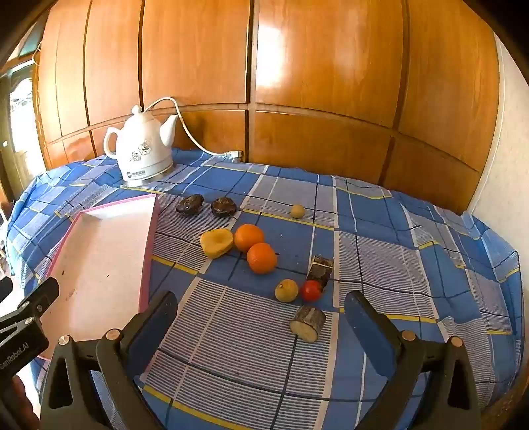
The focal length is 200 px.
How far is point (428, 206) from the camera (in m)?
0.420
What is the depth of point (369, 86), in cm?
33.6
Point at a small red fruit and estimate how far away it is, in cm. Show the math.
Location: (311, 290)
Edges: (300, 291), (322, 291)
Apparent span = 322 - 300 = 22 px
Real span: about 2.4 cm
Distance from the camera = focal length * real span / apparent span = 200 * 2.4 / 22 = 21.8 cm
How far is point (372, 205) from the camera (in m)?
0.395
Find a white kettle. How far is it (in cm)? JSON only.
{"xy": [142, 149], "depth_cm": 37.8}
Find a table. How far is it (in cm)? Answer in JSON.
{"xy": [380, 212], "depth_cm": 37.7}
